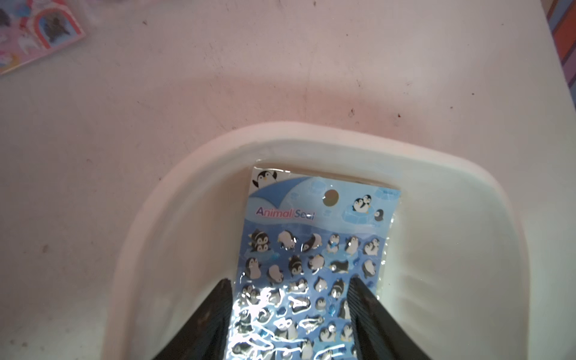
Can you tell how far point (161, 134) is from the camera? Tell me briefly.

Approximately 112 millimeters.

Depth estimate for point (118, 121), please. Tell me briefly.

Somewhere near 107 millimeters.

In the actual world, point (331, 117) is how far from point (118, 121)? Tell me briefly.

I get 125 millimeters.

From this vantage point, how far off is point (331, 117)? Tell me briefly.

It's 138 millimeters away.

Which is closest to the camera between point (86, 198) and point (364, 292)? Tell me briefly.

point (364, 292)

